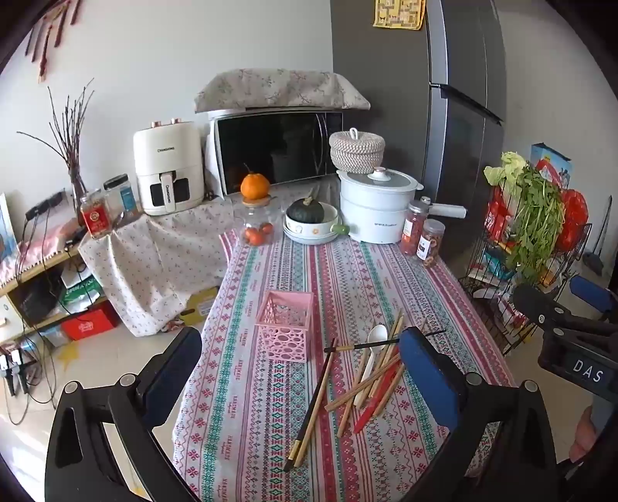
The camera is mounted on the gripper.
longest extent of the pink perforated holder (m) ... 0.12
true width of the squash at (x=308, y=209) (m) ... 0.10
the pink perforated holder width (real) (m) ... 0.08
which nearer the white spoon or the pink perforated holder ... pink perforated holder
